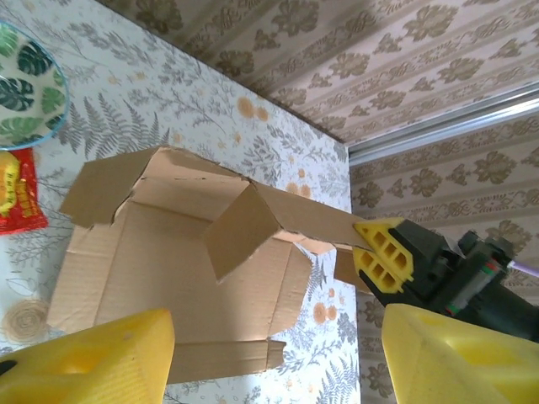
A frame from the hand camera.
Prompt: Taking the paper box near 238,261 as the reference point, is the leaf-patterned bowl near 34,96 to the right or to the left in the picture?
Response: left

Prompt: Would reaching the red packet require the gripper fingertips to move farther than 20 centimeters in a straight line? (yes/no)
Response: Yes

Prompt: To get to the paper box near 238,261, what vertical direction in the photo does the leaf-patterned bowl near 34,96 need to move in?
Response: down

